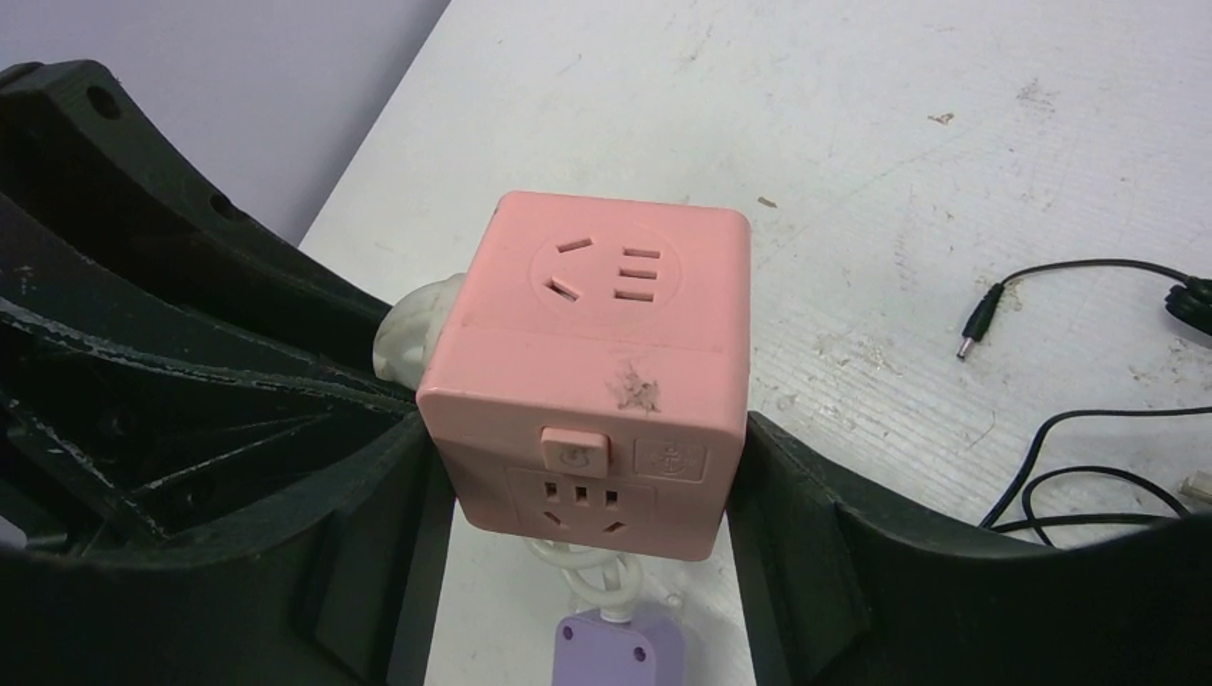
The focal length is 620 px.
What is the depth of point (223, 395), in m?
0.139
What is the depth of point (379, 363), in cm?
15.3
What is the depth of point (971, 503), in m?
0.253
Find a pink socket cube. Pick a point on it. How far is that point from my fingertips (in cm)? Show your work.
Where the fingertips would meet: at (588, 418), depth ≈ 14.9 cm
Pink socket cube: at (582, 393), depth ≈ 10.7 cm
Ahead = object depth - fingertip depth = 10.7 - 14.9 = -4.2 cm
Right of the fingertips ≈ 0.0 cm
Down from the fingertips ≈ -0.9 cm
Total distance = sqrt(ahead^2 + right^2 + down^2) = sqrt((-4.2)^2 + 0.0^2 + (-0.9)^2) = 4.3 cm
